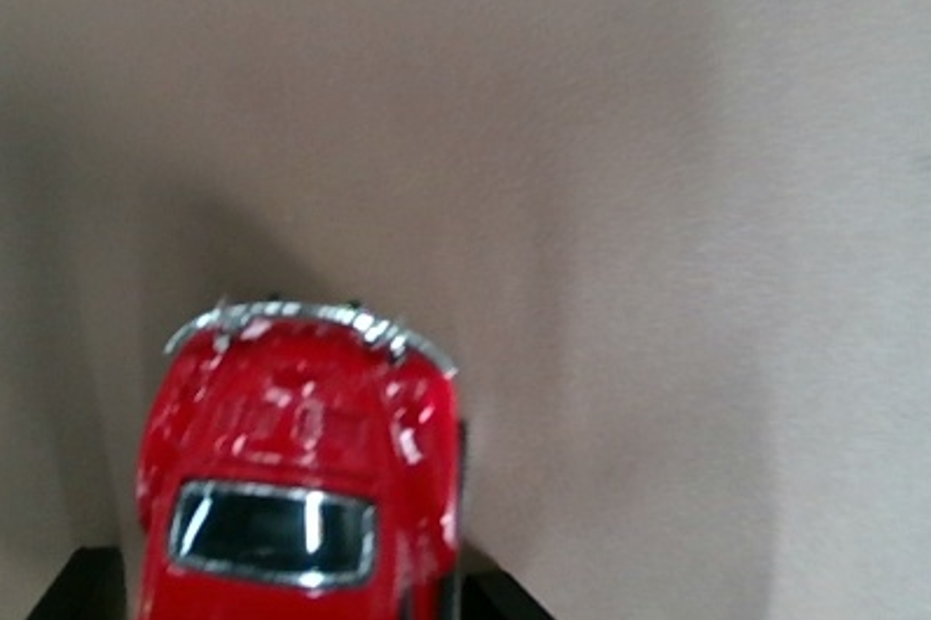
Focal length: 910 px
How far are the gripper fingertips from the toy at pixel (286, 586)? 5.5 cm.
